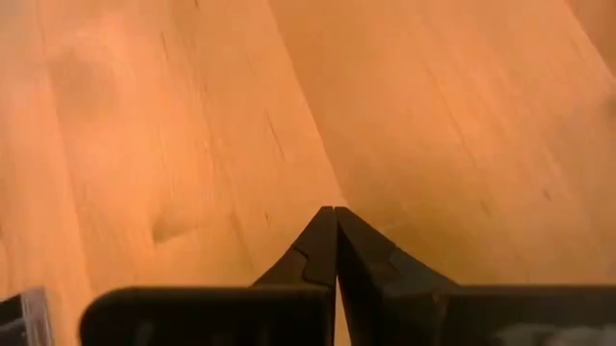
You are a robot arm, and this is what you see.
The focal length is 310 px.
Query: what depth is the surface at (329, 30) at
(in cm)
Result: 13.2
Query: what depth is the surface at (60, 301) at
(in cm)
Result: 17.0
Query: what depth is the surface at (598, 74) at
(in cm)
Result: 9.9
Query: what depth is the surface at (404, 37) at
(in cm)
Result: 12.1
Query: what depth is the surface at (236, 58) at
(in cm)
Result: 14.6
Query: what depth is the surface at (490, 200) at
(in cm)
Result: 10.6
